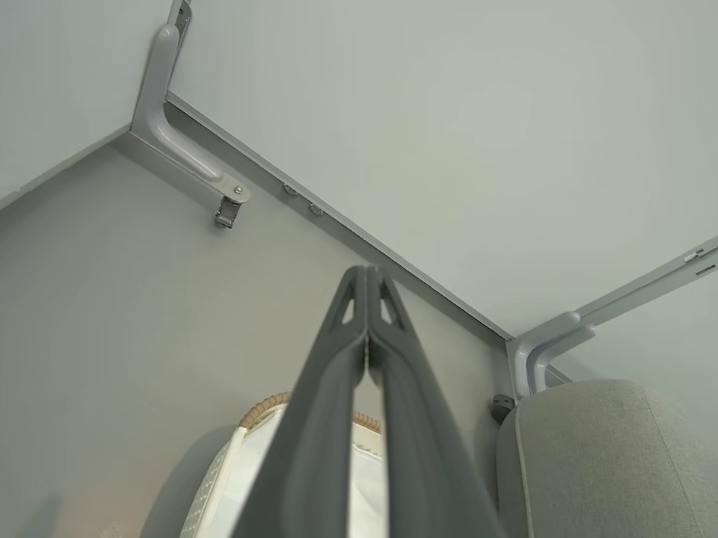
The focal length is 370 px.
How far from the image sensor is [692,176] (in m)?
0.58

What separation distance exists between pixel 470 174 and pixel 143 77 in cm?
53.5

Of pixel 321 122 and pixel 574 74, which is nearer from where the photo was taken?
pixel 574 74

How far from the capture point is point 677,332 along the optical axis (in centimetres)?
80.5

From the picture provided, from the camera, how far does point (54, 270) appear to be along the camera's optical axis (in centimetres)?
45.8

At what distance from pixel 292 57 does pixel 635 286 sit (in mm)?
796

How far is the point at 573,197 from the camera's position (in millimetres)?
640

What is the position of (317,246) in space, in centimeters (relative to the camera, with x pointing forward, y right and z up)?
(77.5, -8.7, 4.8)

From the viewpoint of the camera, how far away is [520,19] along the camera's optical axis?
478 millimetres

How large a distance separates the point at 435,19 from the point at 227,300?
0.52 meters

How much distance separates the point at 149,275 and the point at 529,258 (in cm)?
69.1

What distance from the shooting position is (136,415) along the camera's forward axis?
17.06 inches

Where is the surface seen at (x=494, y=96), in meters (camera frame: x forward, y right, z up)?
(0.552, 0.210, 0.266)

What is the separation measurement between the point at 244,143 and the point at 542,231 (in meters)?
0.59

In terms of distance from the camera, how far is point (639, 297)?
76.6 centimetres

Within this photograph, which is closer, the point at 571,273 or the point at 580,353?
the point at 571,273

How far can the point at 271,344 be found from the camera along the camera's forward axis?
0.59 meters

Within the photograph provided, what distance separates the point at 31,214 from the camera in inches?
18.64

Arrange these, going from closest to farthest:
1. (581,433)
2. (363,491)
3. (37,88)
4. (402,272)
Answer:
1. (37,88)
2. (363,491)
3. (581,433)
4. (402,272)

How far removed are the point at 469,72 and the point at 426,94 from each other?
69 millimetres

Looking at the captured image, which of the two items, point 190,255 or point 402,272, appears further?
point 402,272

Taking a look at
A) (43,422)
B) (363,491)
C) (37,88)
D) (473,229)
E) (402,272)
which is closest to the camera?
(37,88)

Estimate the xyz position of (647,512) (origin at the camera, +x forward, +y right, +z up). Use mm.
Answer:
(453, 366, -310)
